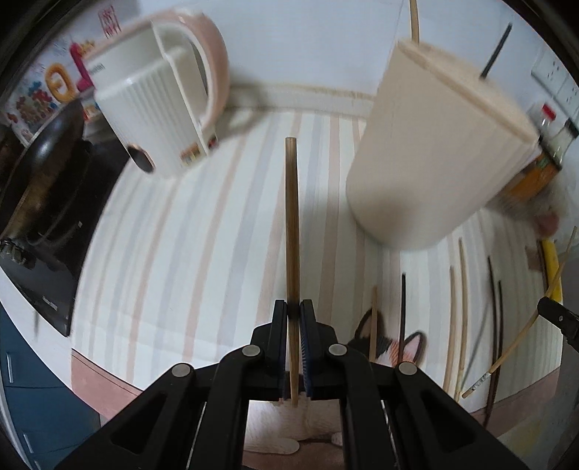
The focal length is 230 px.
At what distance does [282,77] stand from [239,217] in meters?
0.247

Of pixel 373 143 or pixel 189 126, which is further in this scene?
pixel 189 126

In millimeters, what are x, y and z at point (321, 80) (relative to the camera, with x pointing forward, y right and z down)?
(302, 51, -253)

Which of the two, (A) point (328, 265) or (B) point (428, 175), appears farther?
(A) point (328, 265)

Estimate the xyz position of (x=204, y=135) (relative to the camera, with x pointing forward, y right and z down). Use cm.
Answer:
(27.4, -11.6, -13.8)

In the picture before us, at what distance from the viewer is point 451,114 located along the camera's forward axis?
9.7 centimetres

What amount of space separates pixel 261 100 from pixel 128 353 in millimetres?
429

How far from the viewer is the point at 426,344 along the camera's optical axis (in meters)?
0.202

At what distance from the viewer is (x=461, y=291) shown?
0.224 m

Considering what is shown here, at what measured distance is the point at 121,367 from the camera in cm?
18.5

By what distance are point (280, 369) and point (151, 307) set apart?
223mm

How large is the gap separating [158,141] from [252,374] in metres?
0.283

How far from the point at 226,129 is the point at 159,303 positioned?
280 mm

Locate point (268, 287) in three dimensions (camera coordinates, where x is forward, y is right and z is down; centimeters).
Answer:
(23.3, -2.2, 5.5)

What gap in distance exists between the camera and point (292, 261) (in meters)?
0.122

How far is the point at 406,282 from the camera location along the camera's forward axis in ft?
0.766

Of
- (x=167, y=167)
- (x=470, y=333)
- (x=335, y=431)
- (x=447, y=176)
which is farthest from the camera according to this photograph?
(x=167, y=167)

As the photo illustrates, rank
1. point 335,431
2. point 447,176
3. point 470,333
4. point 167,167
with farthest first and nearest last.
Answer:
point 167,167
point 470,333
point 335,431
point 447,176

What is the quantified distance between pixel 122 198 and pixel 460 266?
1.660 ft

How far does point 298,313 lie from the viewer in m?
0.116

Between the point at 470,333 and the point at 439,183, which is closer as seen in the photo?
the point at 439,183

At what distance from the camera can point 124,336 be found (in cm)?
20.2

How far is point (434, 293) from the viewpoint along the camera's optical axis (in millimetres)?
227
